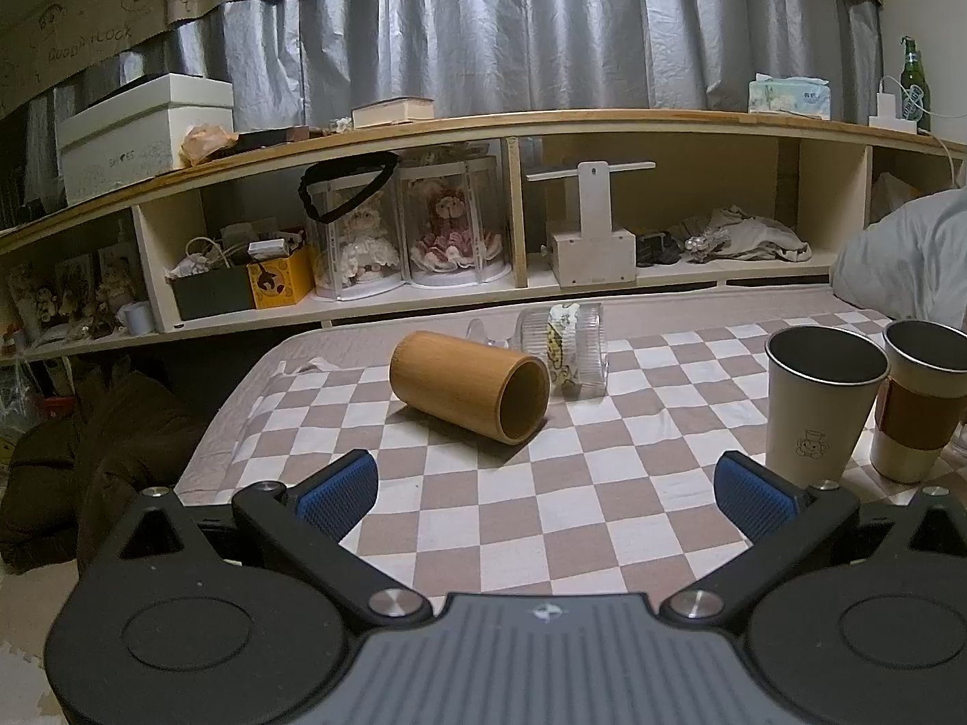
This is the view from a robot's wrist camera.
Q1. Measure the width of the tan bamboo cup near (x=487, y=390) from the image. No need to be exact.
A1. 0.06 metres

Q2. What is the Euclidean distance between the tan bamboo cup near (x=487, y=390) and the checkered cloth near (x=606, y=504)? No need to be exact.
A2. 0.12 metres

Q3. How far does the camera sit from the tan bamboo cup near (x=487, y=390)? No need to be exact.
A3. 0.36 metres

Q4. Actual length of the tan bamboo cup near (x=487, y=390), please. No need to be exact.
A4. 0.13 metres

